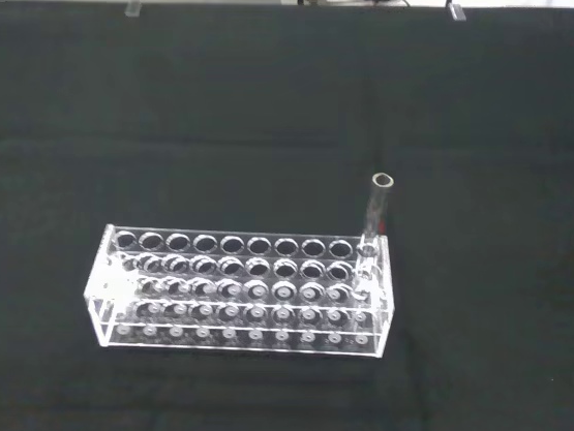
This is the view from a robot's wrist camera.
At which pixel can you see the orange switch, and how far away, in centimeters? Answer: I can't tell, because I don't see any orange switch.
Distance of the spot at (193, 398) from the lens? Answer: 52.6cm
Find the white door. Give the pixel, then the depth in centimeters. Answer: I don't see a white door.
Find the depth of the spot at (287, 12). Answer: 98.1cm
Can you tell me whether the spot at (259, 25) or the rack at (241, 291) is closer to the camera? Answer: The rack at (241, 291)
